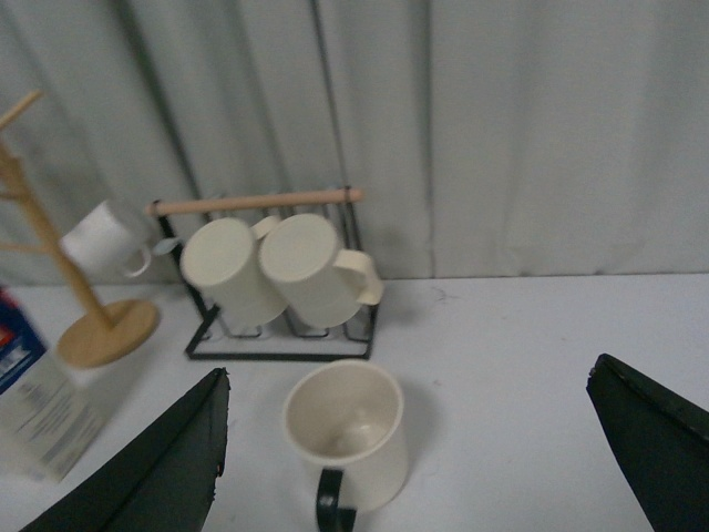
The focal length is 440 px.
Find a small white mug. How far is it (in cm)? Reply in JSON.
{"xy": [217, 263], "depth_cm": 41.2}
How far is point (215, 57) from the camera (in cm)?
42.9
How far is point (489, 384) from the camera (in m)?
0.44
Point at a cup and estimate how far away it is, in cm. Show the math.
Location: (326, 282)
Edges: (281, 221), (355, 313)
Apparent span = sqrt((355 - 281)^2 + (313 - 221)^2) = 118 px
Actual span ≈ 11.8 cm
Distance = focal length * actual span / apparent span = 440 * 11.8 / 118 = 44.0 cm
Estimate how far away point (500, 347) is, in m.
0.47
